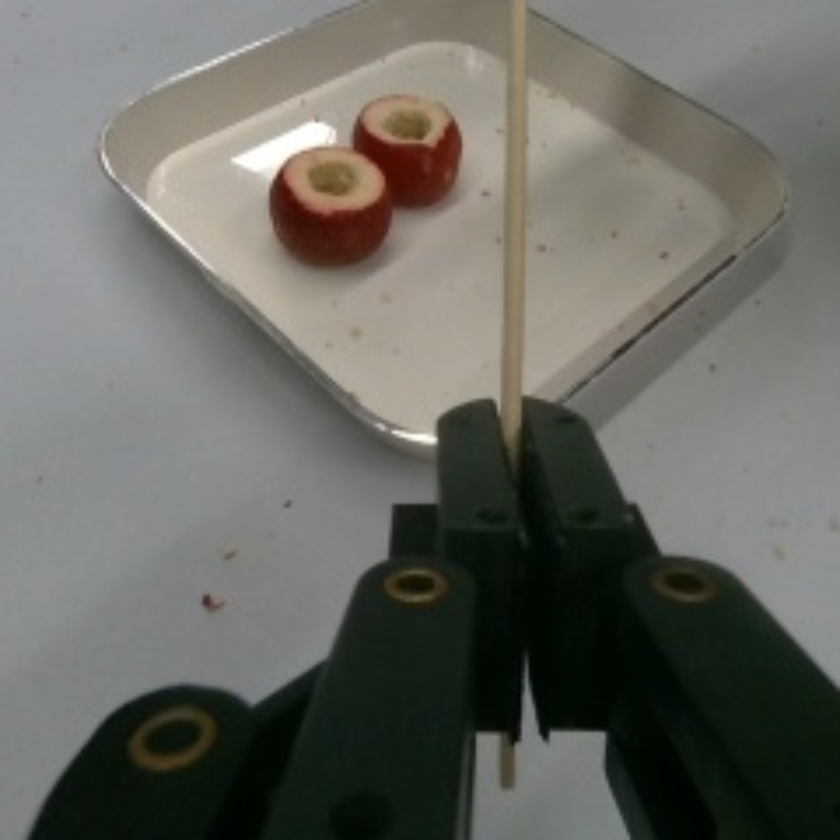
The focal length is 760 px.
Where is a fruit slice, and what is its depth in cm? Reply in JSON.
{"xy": [407, 138], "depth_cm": 21.4}
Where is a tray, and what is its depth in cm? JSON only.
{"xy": [656, 201], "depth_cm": 22.5}
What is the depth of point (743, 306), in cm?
20.7
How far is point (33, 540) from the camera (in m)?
0.155
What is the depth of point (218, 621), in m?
0.148
